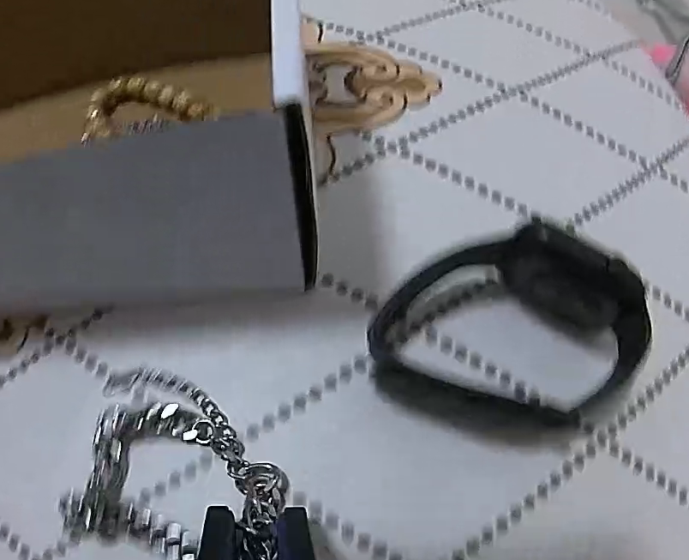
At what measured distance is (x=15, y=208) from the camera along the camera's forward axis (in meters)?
0.101

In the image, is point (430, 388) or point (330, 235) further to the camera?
point (330, 235)

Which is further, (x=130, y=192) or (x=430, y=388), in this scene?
(x=430, y=388)

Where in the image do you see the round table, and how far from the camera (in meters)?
[560, 535], 0.119 meters

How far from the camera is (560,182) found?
0.174 m

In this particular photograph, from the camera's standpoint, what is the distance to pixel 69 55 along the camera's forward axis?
18.4 cm

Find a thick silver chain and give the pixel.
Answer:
(122, 471)

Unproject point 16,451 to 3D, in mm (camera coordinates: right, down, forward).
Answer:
(-94, 47, 125)

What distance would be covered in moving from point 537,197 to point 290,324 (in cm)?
9.4

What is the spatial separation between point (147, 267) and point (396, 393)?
73 millimetres

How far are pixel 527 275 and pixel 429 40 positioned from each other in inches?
4.93

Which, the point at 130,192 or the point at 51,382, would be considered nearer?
the point at 130,192

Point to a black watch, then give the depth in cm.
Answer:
[525,334], 14.6 cm

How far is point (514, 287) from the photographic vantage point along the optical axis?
0.148 meters

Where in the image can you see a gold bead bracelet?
(149,95)

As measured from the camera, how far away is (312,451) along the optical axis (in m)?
0.129

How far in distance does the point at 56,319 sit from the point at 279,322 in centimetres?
7.0

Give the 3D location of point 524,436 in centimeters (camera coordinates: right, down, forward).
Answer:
(4.9, 3.9, 13.2)

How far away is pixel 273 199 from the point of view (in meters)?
0.112

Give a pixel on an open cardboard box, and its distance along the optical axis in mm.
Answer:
(88, 226), 112 mm

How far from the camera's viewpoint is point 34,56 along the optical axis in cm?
18.0

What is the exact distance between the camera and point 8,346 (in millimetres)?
141
